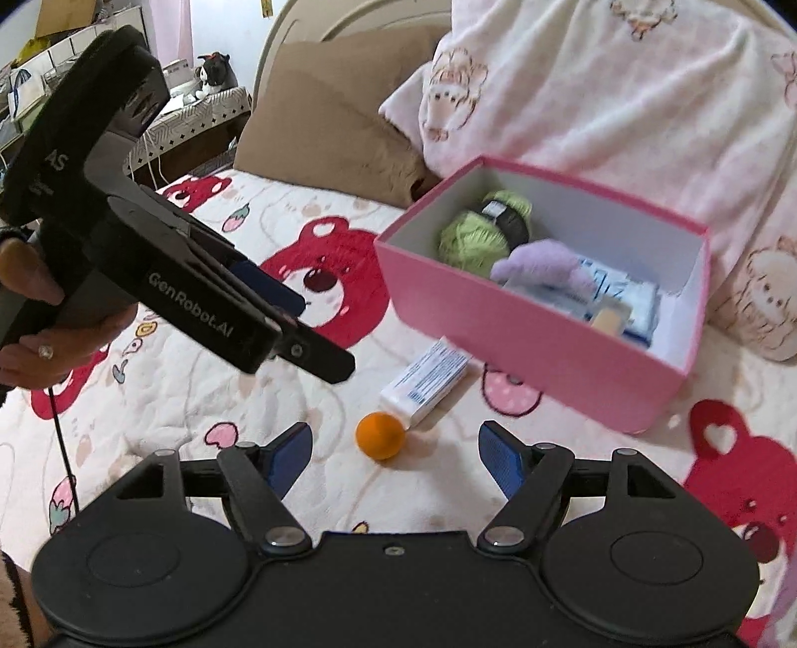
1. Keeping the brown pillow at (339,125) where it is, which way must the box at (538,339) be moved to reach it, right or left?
left
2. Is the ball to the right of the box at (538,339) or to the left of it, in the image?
left
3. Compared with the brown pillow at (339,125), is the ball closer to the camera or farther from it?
closer
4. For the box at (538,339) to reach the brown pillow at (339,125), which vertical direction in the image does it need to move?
up
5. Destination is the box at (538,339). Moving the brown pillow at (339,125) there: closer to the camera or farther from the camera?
closer
